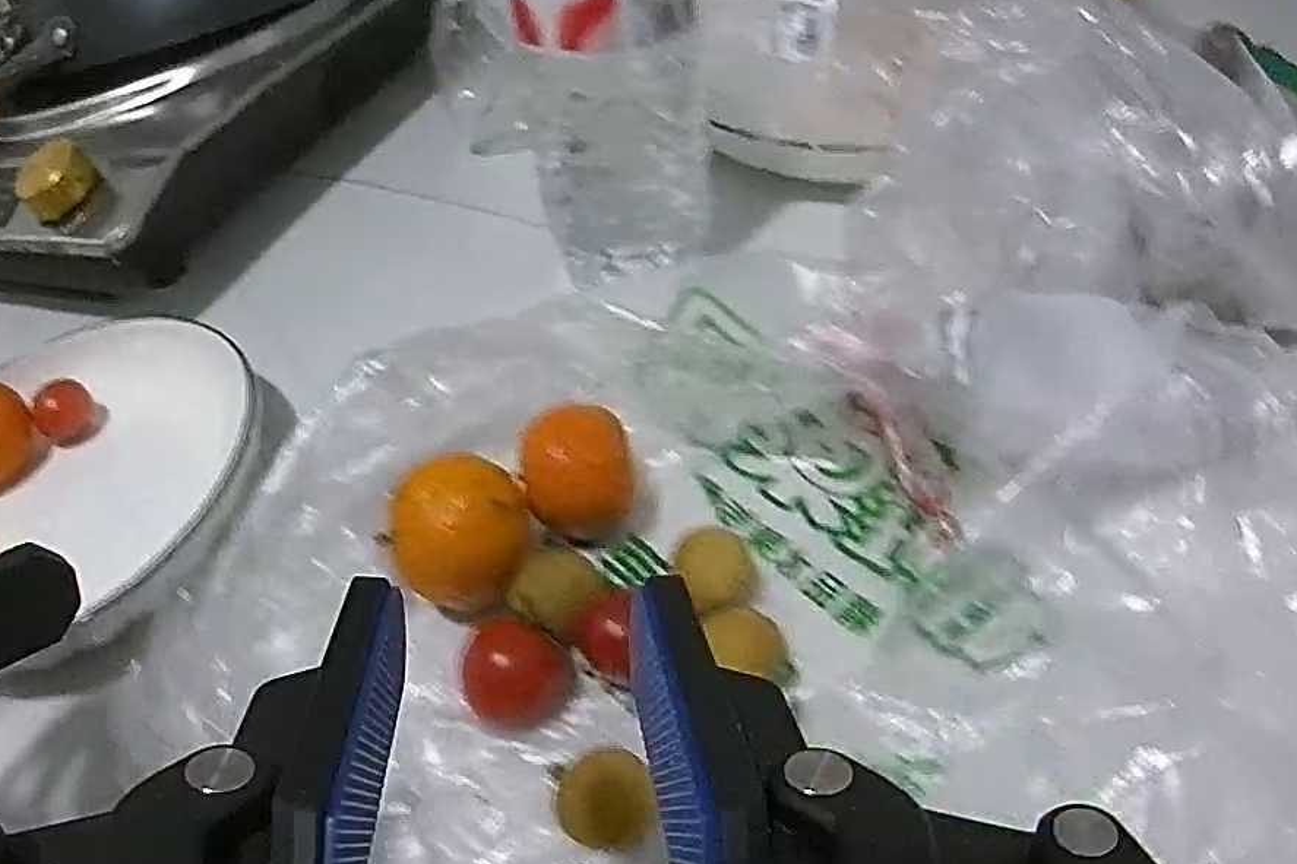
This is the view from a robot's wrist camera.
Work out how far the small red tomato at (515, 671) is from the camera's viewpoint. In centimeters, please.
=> 22.2 cm.
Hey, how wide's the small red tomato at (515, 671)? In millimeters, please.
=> 28 mm.
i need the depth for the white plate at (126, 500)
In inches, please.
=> 12.7 in.
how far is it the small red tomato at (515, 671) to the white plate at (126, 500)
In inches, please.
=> 7.2 in.
